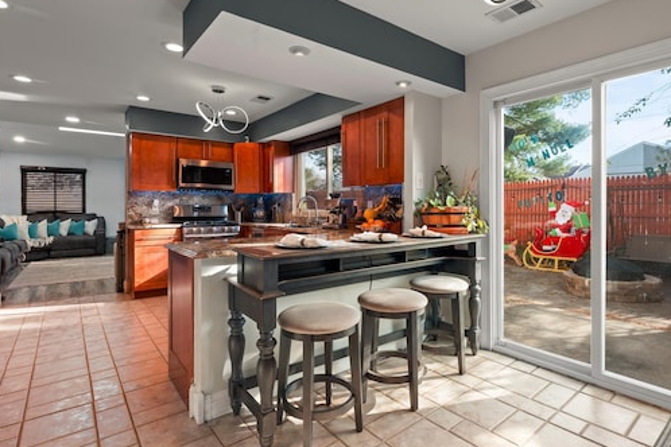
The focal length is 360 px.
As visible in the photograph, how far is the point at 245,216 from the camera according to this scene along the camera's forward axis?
256 inches

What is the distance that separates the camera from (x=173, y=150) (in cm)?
545

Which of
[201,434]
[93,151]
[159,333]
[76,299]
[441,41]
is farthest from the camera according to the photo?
[93,151]

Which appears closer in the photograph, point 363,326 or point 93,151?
point 363,326

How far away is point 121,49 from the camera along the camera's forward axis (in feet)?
10.6

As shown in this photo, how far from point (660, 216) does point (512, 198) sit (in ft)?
3.15

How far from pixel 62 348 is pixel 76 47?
2.56 m

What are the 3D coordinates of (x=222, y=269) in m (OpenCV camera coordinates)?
(-0.64, 0.26, 2.18)

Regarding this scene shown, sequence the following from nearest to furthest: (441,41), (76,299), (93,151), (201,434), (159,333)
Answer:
(201,434) → (441,41) → (159,333) → (76,299) → (93,151)

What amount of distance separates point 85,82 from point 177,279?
9.99ft

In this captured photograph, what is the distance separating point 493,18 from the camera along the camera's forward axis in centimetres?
239

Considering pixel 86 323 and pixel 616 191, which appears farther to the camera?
pixel 86 323

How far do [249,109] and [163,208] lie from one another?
2069mm

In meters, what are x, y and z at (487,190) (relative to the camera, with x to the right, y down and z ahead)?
(1.25, -0.28, 2.89)

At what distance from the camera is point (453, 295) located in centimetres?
248

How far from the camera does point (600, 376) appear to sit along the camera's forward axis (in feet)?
7.67

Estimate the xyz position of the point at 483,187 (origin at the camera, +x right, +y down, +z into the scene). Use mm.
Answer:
(1229, -301, 2917)

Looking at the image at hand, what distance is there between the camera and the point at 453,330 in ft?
8.96

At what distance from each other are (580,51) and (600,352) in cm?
202

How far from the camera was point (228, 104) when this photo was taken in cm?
503

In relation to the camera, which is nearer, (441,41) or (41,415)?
(41,415)

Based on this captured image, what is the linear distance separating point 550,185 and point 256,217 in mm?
4802

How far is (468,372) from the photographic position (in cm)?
260
